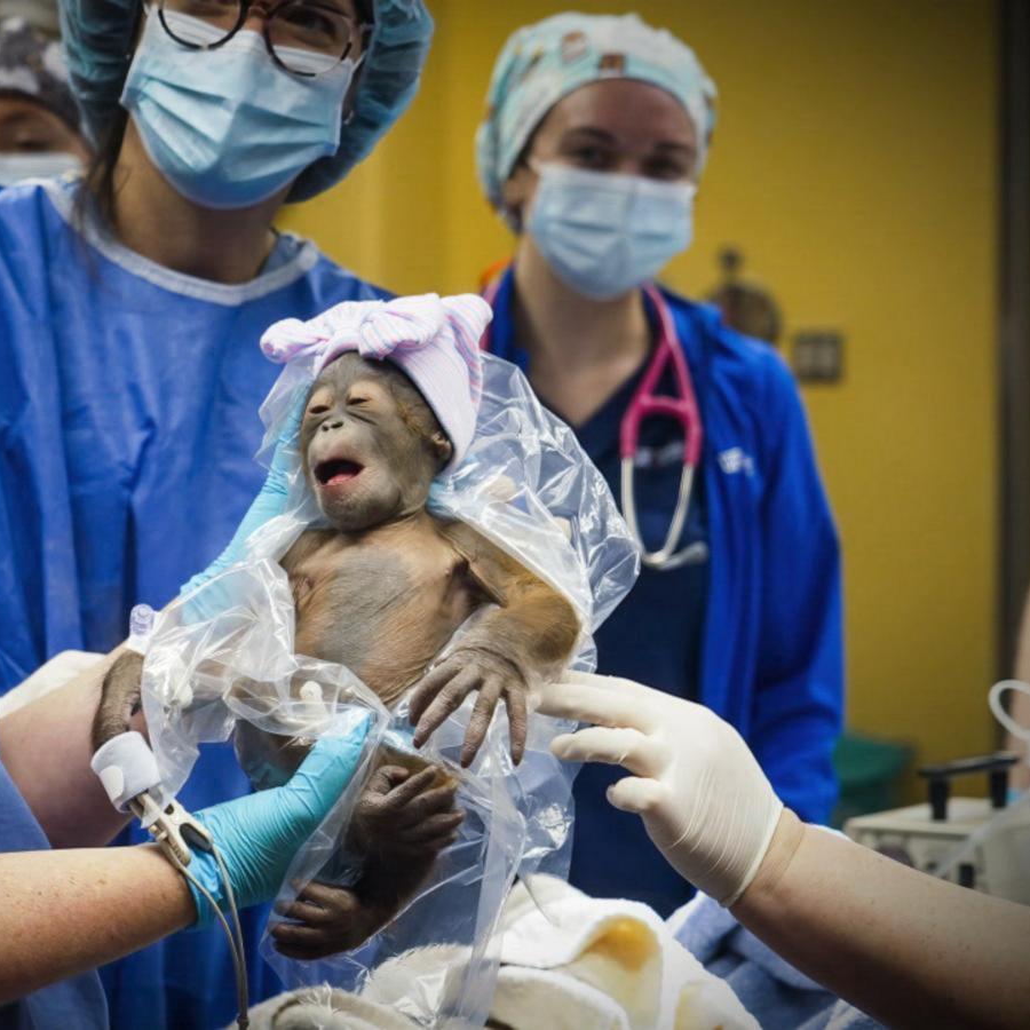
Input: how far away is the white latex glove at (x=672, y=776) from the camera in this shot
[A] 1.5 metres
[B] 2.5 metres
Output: A
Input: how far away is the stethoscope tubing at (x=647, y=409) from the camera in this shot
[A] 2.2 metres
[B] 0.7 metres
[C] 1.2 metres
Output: A
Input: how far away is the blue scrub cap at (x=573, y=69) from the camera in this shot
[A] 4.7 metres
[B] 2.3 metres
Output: B
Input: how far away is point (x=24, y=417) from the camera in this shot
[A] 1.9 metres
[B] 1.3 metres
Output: A
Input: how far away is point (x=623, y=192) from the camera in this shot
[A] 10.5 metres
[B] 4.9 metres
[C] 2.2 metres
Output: C
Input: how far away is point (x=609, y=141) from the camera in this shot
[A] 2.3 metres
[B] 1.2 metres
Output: A
